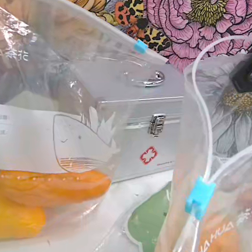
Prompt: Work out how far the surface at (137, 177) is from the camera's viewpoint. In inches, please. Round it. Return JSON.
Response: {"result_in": 24}

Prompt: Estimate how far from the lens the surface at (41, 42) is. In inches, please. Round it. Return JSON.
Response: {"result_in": 14}

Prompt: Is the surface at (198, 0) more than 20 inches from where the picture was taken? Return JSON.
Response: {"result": true}

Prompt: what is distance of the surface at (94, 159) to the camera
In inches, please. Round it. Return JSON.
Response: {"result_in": 17}

